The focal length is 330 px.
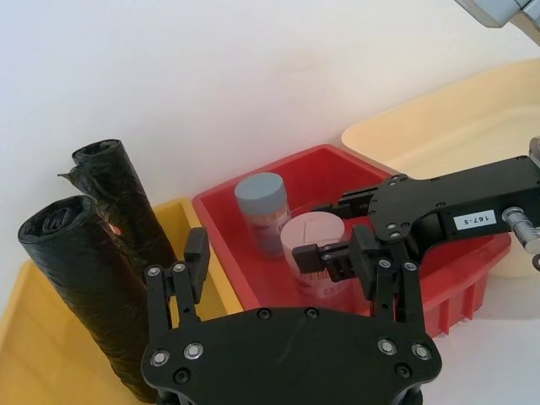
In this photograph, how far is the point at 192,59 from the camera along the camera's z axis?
0.339m

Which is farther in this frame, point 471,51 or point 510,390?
point 471,51

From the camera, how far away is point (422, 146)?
483mm

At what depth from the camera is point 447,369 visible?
24.1cm

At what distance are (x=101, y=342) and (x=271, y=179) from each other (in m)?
0.202

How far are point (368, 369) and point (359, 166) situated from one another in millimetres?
276

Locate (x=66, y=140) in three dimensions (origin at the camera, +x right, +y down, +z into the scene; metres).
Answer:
(-0.194, -0.061, 0.315)

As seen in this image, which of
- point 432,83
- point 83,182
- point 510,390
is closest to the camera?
point 510,390

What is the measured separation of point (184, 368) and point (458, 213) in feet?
0.536

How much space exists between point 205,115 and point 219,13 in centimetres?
10.2

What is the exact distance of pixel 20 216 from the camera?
32.1 centimetres

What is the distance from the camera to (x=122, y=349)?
21.8 cm

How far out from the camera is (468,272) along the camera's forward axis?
0.218 metres

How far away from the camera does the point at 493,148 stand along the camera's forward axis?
1.468 feet

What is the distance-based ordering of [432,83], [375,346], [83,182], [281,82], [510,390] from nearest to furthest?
[375,346] → [510,390] → [83,182] → [281,82] → [432,83]

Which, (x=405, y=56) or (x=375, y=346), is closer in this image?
(x=375, y=346)

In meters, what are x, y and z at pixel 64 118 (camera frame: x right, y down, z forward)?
(-0.192, -0.080, 0.308)

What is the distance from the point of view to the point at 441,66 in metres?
0.462

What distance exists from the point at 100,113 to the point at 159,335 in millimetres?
268

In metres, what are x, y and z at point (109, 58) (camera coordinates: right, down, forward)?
(-0.150, -0.136, 0.308)

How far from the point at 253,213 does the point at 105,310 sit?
16.2 centimetres

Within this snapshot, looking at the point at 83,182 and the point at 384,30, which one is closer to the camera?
the point at 83,182

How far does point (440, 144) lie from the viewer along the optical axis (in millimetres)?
480
